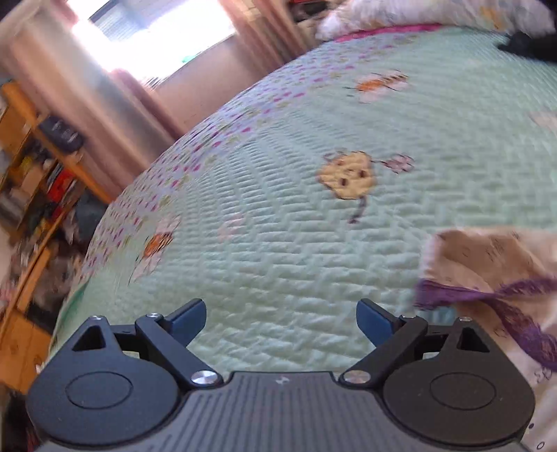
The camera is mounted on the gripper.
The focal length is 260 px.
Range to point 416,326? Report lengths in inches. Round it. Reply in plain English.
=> In this image, the depth of point 416,326 is roughly 3 inches.
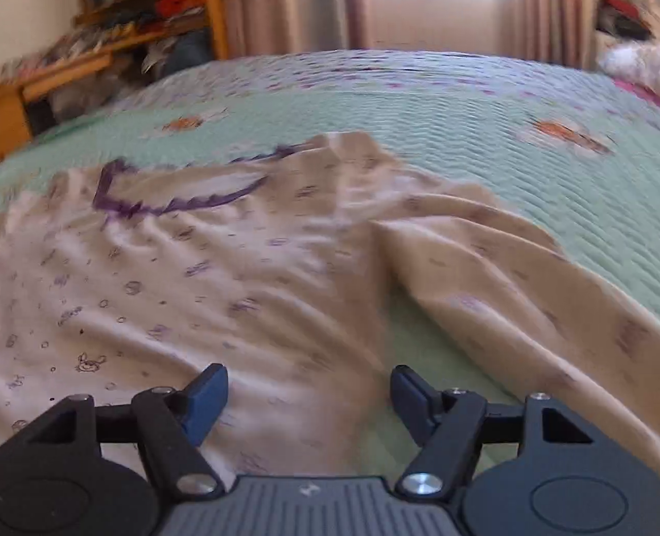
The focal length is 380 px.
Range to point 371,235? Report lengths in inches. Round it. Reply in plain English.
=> In this image, the depth of point 371,235 is roughly 9 inches.
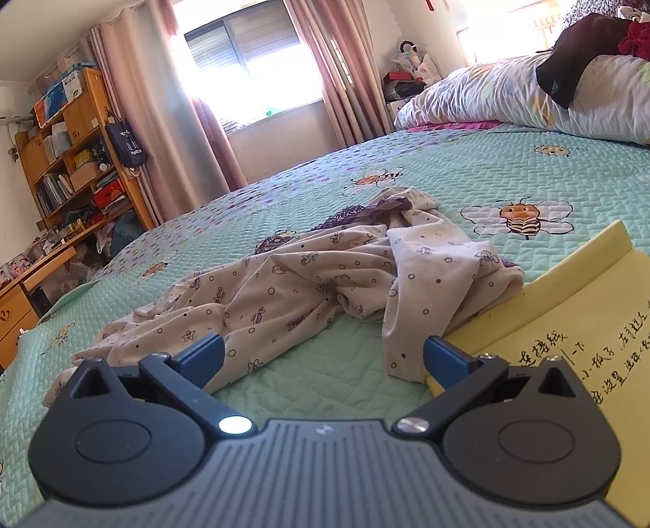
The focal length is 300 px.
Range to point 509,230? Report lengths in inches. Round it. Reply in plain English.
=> In this image, the depth of point 509,230 is roughly 11 inches.
